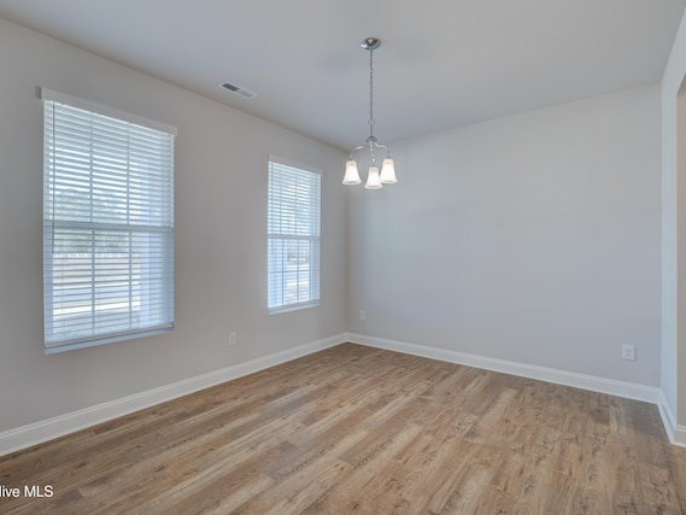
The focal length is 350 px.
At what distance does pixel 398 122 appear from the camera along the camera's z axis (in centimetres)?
401

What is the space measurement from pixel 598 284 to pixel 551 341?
71 cm

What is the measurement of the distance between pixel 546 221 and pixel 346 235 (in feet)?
8.22

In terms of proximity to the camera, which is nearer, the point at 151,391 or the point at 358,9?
the point at 358,9

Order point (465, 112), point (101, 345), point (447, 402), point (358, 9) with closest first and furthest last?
1. point (358, 9)
2. point (101, 345)
3. point (447, 402)
4. point (465, 112)

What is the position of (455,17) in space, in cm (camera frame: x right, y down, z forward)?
(71, -152, 227)

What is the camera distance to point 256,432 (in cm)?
251

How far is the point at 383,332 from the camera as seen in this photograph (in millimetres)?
4815

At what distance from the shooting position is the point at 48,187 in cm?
235

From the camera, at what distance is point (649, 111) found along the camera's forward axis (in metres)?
3.15

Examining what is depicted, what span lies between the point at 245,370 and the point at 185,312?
3.11 feet

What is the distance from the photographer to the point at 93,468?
2.04m

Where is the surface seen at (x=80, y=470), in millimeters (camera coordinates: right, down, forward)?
(-1548, 1256, 2016)

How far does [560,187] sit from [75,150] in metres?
4.20

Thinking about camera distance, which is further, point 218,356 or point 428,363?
point 428,363

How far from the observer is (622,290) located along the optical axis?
10.8ft

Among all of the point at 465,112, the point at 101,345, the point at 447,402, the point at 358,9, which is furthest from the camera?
the point at 465,112

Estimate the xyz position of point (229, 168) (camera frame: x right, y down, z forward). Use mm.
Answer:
(-1147, -898, 3517)

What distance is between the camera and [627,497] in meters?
1.95

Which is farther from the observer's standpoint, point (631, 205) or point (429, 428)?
point (631, 205)

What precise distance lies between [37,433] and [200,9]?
295 cm

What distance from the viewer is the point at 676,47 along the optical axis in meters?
2.49

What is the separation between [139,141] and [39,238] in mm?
1043
